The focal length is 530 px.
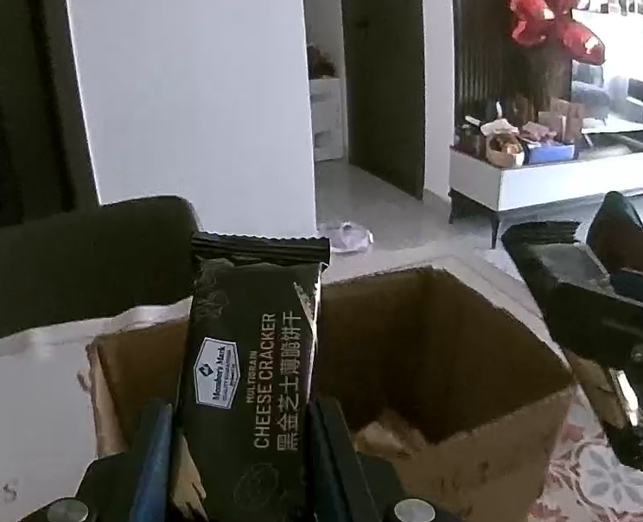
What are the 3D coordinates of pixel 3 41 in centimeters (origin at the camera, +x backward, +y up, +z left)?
(-113.9, 60.0, 81.6)

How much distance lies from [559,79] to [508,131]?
592 mm

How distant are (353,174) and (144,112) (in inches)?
92.89

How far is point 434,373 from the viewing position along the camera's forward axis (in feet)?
1.249

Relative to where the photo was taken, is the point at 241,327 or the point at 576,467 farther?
the point at 576,467

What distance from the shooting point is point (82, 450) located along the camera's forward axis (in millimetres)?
400

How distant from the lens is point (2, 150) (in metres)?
1.266

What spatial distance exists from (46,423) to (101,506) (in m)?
0.424

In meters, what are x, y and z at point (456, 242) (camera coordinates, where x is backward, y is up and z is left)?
(-2.519, 0.091, -0.656)

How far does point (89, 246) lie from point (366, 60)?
2956 mm

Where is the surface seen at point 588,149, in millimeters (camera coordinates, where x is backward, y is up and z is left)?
(-2614, 604, -1482)

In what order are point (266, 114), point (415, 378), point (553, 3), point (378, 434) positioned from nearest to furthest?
1. point (378, 434)
2. point (415, 378)
3. point (266, 114)
4. point (553, 3)

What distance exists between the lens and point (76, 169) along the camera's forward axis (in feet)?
3.981

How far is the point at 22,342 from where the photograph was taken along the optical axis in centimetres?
54.0

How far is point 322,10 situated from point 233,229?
2.691 m

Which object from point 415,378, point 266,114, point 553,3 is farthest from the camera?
point 553,3

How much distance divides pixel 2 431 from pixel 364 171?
10.861 ft

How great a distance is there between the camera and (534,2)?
2.314 m

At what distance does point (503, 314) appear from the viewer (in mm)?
305

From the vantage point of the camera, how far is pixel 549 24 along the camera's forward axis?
2.359m

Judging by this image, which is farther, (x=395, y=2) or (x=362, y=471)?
(x=395, y=2)

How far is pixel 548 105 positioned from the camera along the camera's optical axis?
8.422ft

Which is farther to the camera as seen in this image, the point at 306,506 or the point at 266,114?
the point at 266,114
